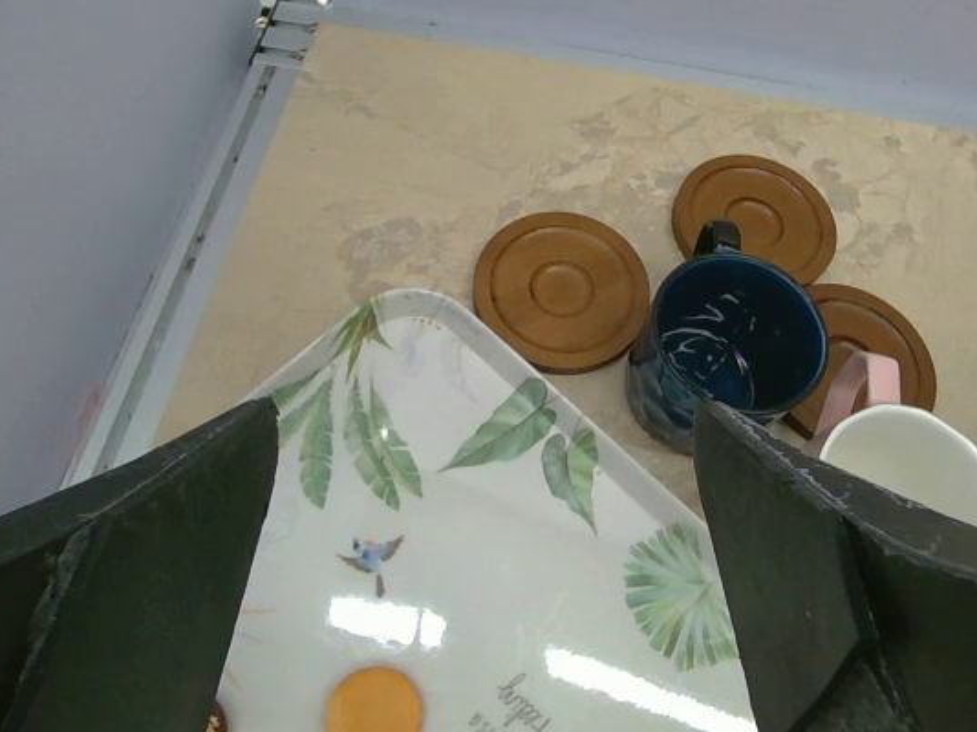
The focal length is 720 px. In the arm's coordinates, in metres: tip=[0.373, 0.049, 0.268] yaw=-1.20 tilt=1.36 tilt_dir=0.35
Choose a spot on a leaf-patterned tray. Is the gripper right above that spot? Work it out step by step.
Leaf-patterned tray: at (463, 538)
Going straight down, the gripper lands at: (470, 585)
Error right in the image ≈ -0.004 m
Error up in the image ≈ 0.023 m
Image right, in the arm's axes = (cos(yaw), sin(yaw)) = (cos(-1.20), sin(-1.20)) = (0.362, -0.932)
Image up, in the arm's axes = (-sin(yaw), cos(yaw)) = (0.932, 0.362)
Move = error right × image right + error up × image up = -0.004 × (0.362, -0.932) + 0.023 × (0.932, 0.362) = (0.020, 0.012) m
New position = tip + move = (0.373, 0.049) + (0.020, 0.012) = (0.393, 0.061) m
Distance to move = √(0.020² + 0.012²) = 0.023 m
Lined up (within 0.02 m)? 0.023 ≥ 0.02, so no
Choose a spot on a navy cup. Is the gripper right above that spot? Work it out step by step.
Navy cup: at (736, 337)
Going straight down, the gripper lands at: (470, 585)
Error right in the image ≈ 0.148 m
Error up in the image ≈ 0.128 m
Image right, in the arm's axes = (cos(yaw), sin(yaw)) = (cos(-1.20), sin(-1.20)) = (0.362, -0.932)
Image up, in the arm's axes = (-sin(yaw), cos(yaw)) = (0.932, 0.362)
Move = error right × image right + error up × image up = 0.148 × (0.362, -0.932) + 0.128 × (0.932, 0.362) = (0.173, -0.092) m
New position = tip + move = (0.373, 0.049) + (0.173, -0.092) = (0.546, -0.043) m
Distance to move = √(0.173² + (-0.092)²) = 0.196 m
Lined up (within 0.02 m)? 0.196 ≥ 0.02, so no
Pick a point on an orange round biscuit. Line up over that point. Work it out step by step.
Orange round biscuit: at (374, 699)
Going straight down, the gripper lands at: (470, 585)
Error right in the image ≈ -0.044 m
Error up in the image ≈ -0.052 m
Image right, in the arm's axes = (cos(yaw), sin(yaw)) = (cos(-1.20), sin(-1.20)) = (0.362, -0.932)
Image up, in the arm's axes = (-sin(yaw), cos(yaw)) = (0.932, 0.362)
Move = error right × image right + error up × image up = -0.044 × (0.362, -0.932) + (-0.052) × (0.932, 0.362) = (-0.064, 0.022) m
New position = tip + move = (0.373, 0.049) + (-0.064, 0.022) = (0.309, 0.071) m
Distance to move = √((-0.064)² + 0.022²) = 0.068 m
Lined up before moving (within 0.02 m)? 0.068 ≥ 0.02, so no
